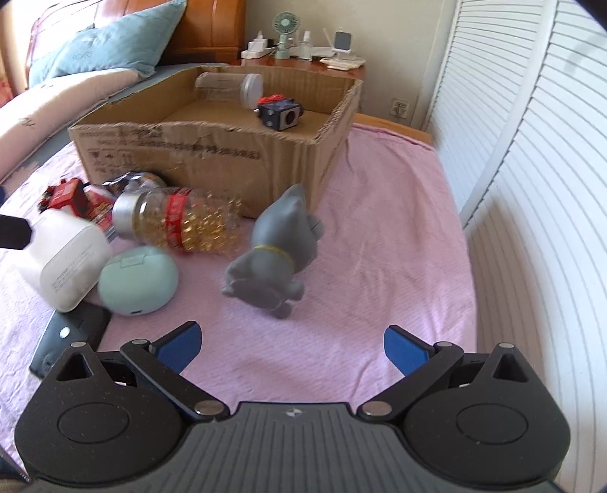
Q1. Let me know the depth of the point at <141, 108>. Reply in plain English.
A1. About 28.1 cm.

Q2. The point at <282, 364> vs the point at <127, 74>: is the first one farther from the camera?
A2. No.

Q3. Which sits in front relative to the camera, the point at <343, 461> or the point at <125, 186>? Reply in plain English.
A3. I'd say the point at <343, 461>.

Q4. How far is the point at <393, 164> from me, looking through this camera? Reply in plain English.
A4. 31.2 cm, roughly.

